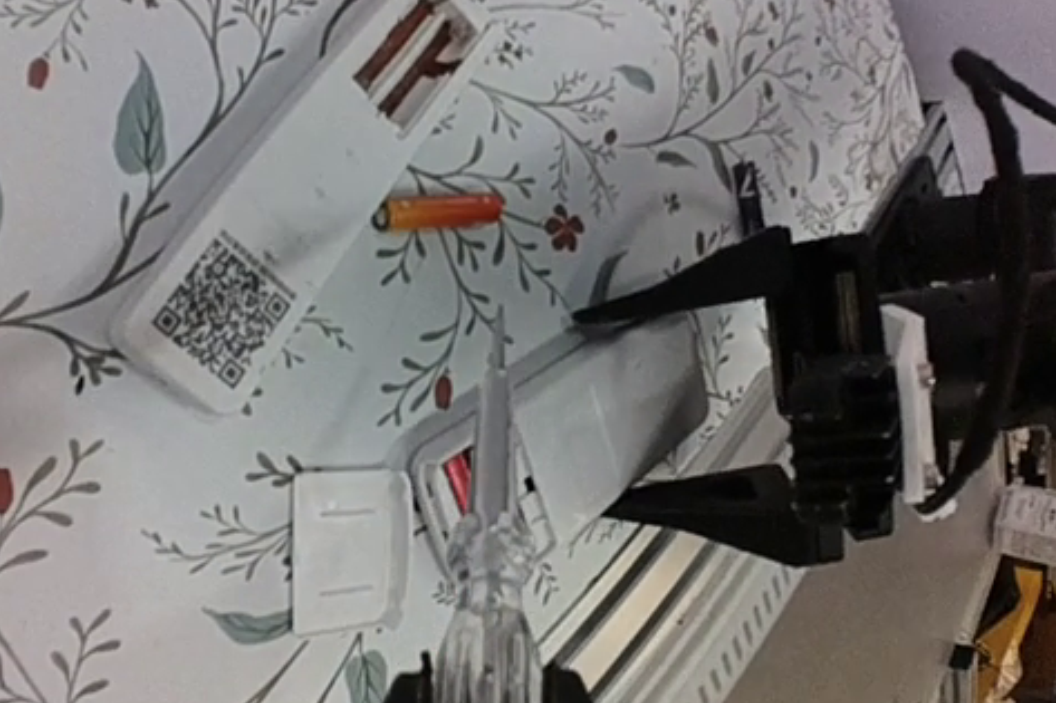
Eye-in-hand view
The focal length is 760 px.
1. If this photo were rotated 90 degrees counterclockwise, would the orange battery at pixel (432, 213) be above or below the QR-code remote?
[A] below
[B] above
B
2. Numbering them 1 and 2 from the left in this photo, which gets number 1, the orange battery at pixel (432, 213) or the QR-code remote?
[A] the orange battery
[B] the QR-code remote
B
